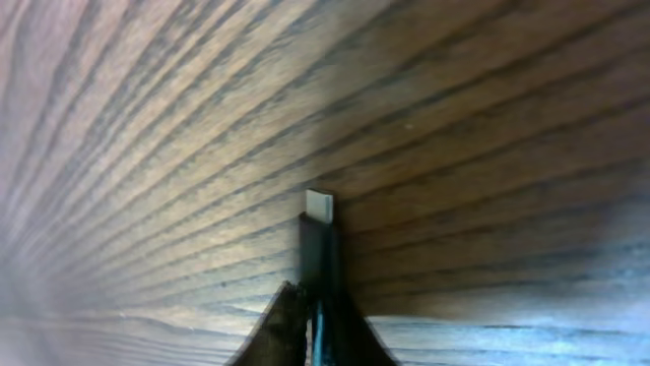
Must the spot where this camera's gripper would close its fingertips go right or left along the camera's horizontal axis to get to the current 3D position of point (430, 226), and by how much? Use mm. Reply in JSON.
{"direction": "right", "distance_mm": 25}

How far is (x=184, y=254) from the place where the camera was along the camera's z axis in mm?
124

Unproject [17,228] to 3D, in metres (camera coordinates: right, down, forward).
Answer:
(-0.175, 0.027, 0.187)

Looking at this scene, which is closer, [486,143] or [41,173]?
[486,143]

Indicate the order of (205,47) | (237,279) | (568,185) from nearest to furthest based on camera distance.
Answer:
(568,185) → (205,47) → (237,279)

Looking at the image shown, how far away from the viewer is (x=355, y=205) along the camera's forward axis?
0.269 ft

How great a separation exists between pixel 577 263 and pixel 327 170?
0.056m

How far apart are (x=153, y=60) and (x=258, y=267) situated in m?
0.070

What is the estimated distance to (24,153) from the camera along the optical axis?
5.80 inches

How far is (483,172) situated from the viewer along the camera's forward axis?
0.216ft

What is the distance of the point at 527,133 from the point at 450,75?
1.8 cm

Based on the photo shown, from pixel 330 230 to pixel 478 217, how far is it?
0.114 feet

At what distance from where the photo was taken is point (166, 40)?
0.288 ft

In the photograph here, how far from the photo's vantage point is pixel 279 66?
7.6 centimetres

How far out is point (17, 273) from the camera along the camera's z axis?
0.220 metres

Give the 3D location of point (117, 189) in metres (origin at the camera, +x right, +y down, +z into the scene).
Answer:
(-0.079, 0.003, 0.126)

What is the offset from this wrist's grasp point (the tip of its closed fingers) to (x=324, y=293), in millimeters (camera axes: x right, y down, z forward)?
(1, -6, -8)

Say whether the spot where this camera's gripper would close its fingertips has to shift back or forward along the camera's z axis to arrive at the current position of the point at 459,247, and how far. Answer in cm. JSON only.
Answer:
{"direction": "back", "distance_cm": 2.0}

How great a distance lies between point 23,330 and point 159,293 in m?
0.231

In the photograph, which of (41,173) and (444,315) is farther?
(41,173)

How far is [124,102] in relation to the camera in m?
0.105

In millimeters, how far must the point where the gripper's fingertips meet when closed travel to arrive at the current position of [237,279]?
36

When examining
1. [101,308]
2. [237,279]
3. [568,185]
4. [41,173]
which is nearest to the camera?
[568,185]

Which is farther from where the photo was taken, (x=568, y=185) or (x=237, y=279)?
(x=237, y=279)

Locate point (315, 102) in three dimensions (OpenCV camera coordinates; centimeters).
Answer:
(-0.2, -1.8, 7.6)

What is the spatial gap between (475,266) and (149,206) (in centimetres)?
10.9

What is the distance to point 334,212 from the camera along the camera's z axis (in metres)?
0.085
